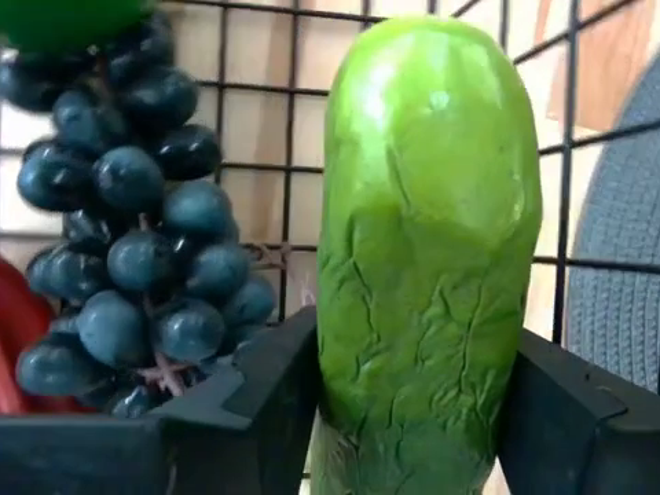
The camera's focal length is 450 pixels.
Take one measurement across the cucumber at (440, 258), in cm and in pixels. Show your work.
Physical span ≈ 3.4 cm
Opposite edges: (320, 252), (530, 264)
Apparent span = √((530 - 320)² + (264 - 252)²) = 210 px
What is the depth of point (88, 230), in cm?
13.9
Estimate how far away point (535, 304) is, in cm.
18.3
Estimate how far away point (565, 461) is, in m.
0.066
